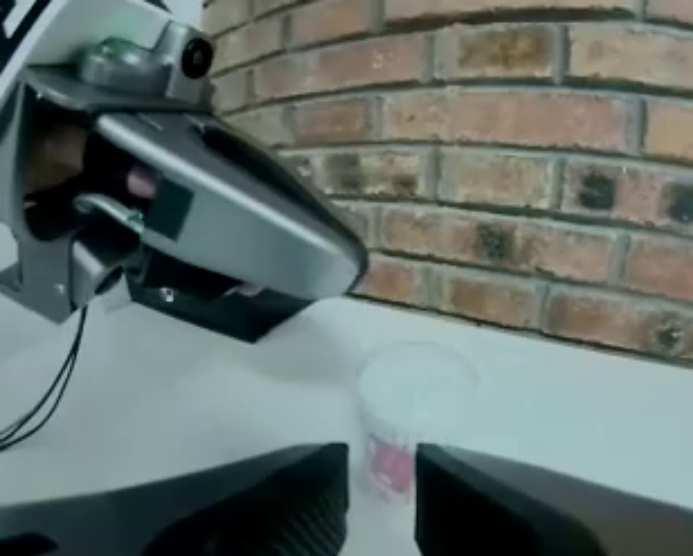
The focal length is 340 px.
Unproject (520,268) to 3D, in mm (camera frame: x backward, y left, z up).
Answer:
(-301, -168, 9)

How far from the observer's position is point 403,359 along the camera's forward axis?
0.523 feet

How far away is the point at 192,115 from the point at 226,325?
24.1cm

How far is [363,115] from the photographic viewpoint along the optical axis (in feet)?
1.14

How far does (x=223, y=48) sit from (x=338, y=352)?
448 mm

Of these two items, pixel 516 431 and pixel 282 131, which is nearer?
pixel 516 431

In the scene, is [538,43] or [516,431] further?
[538,43]

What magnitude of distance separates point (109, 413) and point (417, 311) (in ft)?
1.04

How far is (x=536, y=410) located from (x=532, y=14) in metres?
0.33

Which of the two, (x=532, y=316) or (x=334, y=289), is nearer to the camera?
(x=334, y=289)

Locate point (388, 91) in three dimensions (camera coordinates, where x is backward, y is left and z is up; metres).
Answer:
(-0.323, -0.039, 0.192)

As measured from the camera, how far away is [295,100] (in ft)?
1.27

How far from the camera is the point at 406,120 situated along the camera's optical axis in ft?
1.05

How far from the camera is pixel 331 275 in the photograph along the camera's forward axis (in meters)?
0.12

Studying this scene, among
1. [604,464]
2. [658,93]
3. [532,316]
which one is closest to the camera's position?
[604,464]

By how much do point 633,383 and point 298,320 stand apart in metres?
0.34

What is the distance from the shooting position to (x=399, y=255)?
0.38 meters

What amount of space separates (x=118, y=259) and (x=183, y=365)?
19.4 cm

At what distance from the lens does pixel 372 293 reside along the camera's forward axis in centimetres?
40.8

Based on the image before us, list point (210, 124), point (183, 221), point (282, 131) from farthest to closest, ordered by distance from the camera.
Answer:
point (282, 131) > point (210, 124) > point (183, 221)

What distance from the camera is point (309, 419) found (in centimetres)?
23.5

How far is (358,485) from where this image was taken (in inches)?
7.11

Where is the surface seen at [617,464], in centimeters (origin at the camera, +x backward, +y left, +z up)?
(-15.9, -17.0, -12.0)
